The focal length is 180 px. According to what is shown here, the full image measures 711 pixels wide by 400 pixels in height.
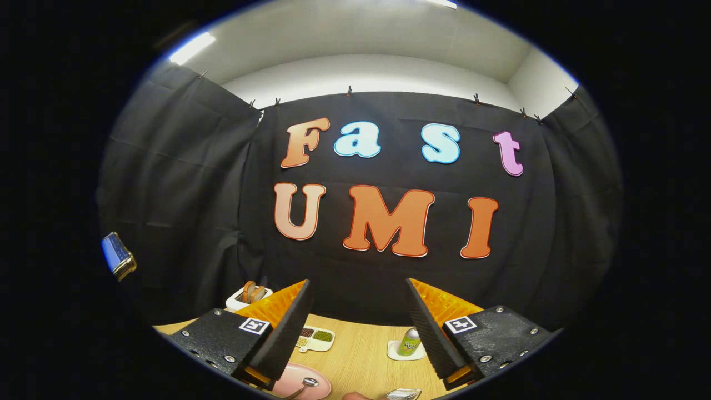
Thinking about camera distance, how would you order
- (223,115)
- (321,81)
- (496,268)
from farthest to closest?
(321,81) > (223,115) > (496,268)

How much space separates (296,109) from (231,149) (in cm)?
48.6

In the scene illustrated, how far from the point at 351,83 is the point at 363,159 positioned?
0.664 metres

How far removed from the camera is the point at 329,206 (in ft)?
2.619

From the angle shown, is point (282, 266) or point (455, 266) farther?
point (282, 266)

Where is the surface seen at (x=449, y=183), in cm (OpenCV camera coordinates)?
(36.5, -11.5, 68.4)

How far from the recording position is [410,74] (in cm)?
82.1

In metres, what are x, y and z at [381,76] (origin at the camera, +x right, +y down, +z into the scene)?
(0.132, -0.944, 0.857)

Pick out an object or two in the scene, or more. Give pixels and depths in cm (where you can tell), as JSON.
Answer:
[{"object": "wooden table", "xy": [360, 355]}, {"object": "white toaster", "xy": [248, 295], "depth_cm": 43.2}, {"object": "small white divided dish", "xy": [315, 336], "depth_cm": 47.1}, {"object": "white coaster", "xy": [392, 350]}, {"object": "pink plate", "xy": [295, 384]}]

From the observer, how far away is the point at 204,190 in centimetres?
66.9

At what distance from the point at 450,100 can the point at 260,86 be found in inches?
59.54

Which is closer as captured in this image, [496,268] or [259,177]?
[496,268]

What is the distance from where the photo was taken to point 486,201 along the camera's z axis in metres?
0.635

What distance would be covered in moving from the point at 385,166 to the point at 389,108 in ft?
1.230

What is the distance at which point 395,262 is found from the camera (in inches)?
27.83

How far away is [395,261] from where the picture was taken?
70.7cm

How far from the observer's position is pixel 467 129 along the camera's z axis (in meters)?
0.681

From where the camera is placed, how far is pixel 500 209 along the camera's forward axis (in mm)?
617
